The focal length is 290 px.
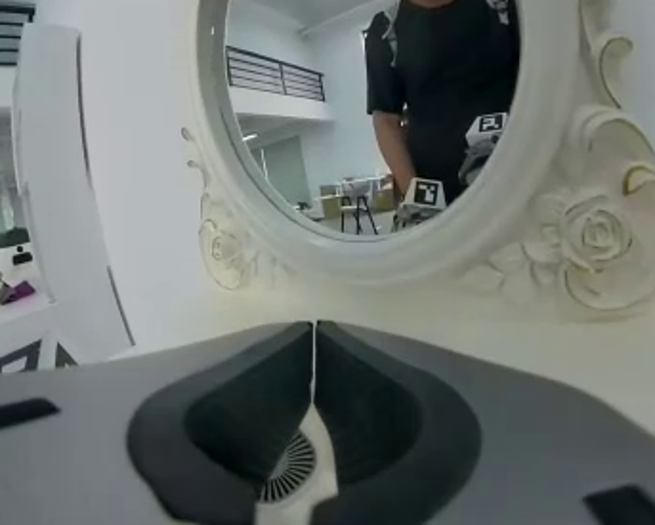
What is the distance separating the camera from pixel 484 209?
9.85 inches

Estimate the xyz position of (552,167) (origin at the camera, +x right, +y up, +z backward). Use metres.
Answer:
(0.198, 0.072, -0.205)

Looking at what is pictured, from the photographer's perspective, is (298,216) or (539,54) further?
(298,216)

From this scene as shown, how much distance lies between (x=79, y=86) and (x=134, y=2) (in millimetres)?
665

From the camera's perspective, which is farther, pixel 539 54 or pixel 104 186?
pixel 104 186

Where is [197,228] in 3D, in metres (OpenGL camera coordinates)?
(-0.250, 0.058, -0.527)

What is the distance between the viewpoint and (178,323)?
0.75m

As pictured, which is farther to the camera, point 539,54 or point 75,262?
point 75,262

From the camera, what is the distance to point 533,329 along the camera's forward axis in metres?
0.27

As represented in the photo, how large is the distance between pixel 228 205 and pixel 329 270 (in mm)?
201

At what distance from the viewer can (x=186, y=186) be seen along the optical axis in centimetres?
50.8

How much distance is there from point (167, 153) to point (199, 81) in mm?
198

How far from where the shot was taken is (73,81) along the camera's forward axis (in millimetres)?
797

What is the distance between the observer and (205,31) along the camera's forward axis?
0.35m

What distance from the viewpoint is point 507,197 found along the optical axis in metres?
0.23

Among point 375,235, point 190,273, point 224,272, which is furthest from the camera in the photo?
point 190,273

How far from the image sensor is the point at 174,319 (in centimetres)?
75.8

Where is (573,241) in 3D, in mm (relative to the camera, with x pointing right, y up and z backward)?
(220, 6, -217)

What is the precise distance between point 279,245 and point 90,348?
1.19 m

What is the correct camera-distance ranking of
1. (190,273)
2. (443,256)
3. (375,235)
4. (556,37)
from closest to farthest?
(556,37) → (443,256) → (375,235) → (190,273)

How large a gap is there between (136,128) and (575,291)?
2.858ft

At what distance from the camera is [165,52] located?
0.43m

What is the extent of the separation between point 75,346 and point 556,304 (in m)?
1.49
